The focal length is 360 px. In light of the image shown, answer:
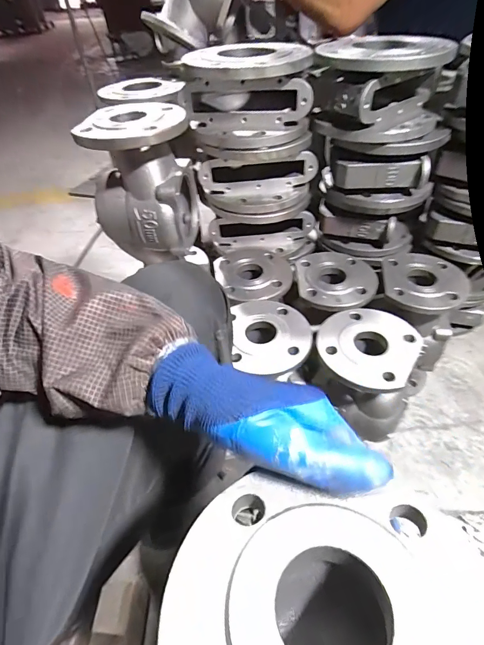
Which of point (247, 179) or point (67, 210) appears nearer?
point (247, 179)

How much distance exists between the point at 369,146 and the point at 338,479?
0.567 metres

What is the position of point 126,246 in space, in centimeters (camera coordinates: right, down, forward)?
(-19.2, -12.7, 59.9)

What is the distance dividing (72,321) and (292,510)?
0.630 ft

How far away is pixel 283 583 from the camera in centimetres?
21.0

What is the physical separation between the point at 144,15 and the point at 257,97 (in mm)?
476

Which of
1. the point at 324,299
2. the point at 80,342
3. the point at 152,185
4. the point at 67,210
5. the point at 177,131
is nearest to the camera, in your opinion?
the point at 80,342

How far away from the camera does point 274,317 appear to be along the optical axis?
23.89 inches

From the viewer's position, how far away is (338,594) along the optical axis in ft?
0.653

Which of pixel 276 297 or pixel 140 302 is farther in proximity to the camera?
pixel 276 297

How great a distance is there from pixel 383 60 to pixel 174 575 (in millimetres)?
638

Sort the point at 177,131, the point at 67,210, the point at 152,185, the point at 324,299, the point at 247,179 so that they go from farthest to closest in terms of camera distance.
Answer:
1. the point at 67,210
2. the point at 247,179
3. the point at 324,299
4. the point at 152,185
5. the point at 177,131

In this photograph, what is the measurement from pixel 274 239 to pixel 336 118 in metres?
0.257

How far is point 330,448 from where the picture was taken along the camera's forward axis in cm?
20.2

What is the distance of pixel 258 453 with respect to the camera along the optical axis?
20.5 cm

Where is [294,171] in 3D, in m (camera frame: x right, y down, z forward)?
(0.101, -0.293, 0.700)

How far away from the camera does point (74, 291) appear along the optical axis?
28.4 cm

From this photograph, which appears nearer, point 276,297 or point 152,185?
point 152,185

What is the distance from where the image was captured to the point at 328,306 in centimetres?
61.9

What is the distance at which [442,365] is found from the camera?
2.731 ft

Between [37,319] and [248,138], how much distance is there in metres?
0.481

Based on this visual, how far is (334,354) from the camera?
0.546 m

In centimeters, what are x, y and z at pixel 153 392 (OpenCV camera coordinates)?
(-6.1, 4.8, 24.6)
